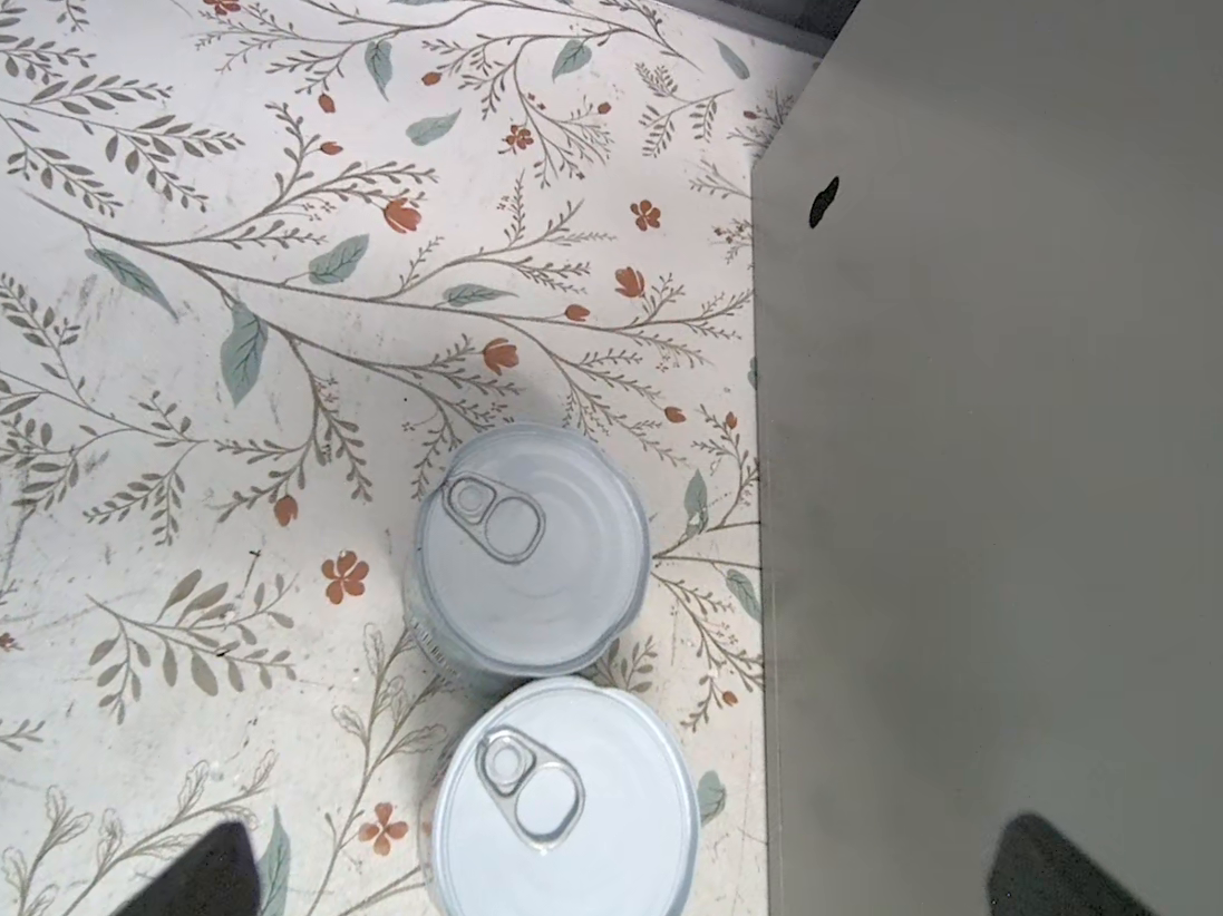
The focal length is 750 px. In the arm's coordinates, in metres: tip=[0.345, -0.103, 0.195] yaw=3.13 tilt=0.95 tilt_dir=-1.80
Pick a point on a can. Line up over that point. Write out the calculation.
Can: pixel (561, 815)
Where the gripper would land: (483, 846)
Gap right in the picture ≈ 0.021 m
Gap up in the picture ≈ 0.007 m
Picture right, in the arm's axes = (cos(yaw), sin(yaw)) = (cos(3.13), sin(3.13)) = (-1.000, 0.012)
Picture up, in the arm's axes = (-sin(yaw), cos(yaw)) = (-0.012, -1.000)
Move = gap right * picture right + gap up * picture up = 0.021 * (-1.000, 0.012) + 0.007 * (-0.012, -1.000) = (-0.021, -0.007) m
New position = tip + move = (0.345, -0.103) + (-0.021, -0.007) = (0.324, -0.110) m
Length of the move = sqrt((-0.021)^2 + (-0.007)^2) = 0.022 m
Lined up to begin with (within 0.02 m)? 0.022 >= 0.02, so no
